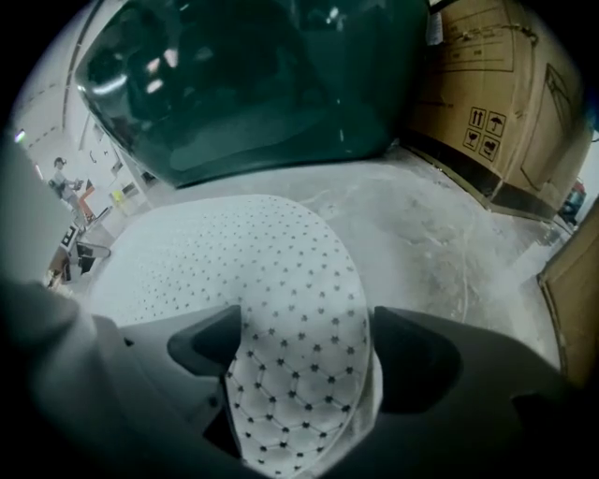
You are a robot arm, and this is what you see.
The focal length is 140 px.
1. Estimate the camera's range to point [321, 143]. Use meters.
In this image, the depth of point [321, 143] is roughly 0.274 m.
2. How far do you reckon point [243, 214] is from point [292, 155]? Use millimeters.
In the real scene, point [243, 214] and point [292, 155] are separated by 194 mm, point to point.
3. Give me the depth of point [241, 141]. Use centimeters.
Along the camera's viewing axis, point [241, 141] is 27.0 cm out.
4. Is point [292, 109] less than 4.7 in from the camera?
No
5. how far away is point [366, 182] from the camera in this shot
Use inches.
In this image, the depth of point [366, 182] is roughly 9.3 in.
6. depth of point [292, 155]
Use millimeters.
Looking through the camera, point [292, 155] is about 297 mm away.
